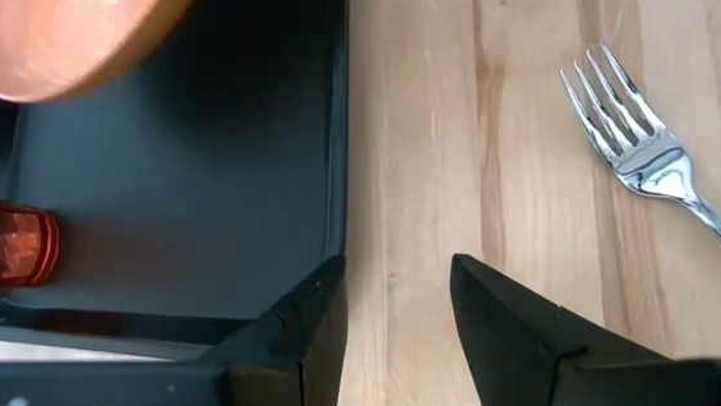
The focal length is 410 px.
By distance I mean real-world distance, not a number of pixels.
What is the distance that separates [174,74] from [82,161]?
11.1 cm

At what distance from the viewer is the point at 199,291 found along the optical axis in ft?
0.844

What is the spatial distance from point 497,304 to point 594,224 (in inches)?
4.90

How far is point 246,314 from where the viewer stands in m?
0.239

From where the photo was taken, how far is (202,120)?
283mm

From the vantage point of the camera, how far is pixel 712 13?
17.0 centimetres

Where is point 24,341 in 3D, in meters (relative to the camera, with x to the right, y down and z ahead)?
(-0.242, 0.100, 0.295)

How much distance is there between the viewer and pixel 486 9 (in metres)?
0.212

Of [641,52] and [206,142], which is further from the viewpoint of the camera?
[206,142]

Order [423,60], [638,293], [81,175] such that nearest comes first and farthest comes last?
[638,293] < [423,60] < [81,175]

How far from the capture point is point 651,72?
0.175m

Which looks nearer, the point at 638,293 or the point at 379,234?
the point at 638,293

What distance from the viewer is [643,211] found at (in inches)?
6.61

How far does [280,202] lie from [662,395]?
0.219 meters

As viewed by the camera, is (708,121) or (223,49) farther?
(223,49)

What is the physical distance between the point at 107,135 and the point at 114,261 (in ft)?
0.329

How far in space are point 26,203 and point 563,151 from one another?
41.7cm

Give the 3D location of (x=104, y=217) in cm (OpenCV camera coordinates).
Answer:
(-19.2, 1.1, 30.9)

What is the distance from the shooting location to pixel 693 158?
0.539 feet

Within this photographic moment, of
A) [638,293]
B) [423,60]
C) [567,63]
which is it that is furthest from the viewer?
[423,60]

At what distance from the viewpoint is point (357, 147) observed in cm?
22.9

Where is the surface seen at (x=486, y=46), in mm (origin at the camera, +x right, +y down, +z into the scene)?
(64, -79, 208)

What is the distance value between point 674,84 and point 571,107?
40mm
